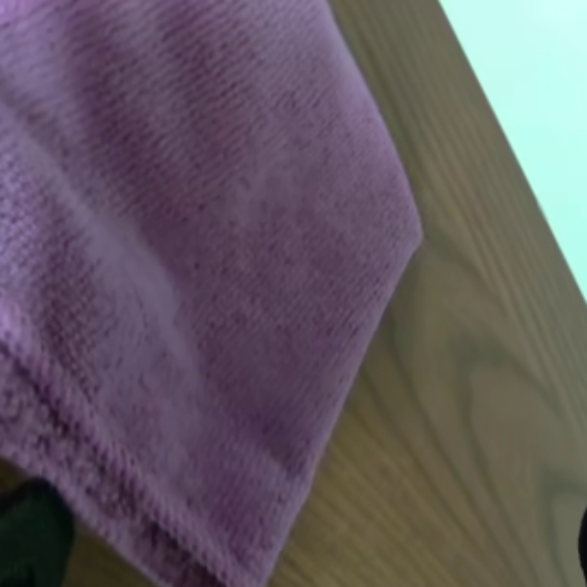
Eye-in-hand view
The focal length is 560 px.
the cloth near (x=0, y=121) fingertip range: 0.078 m
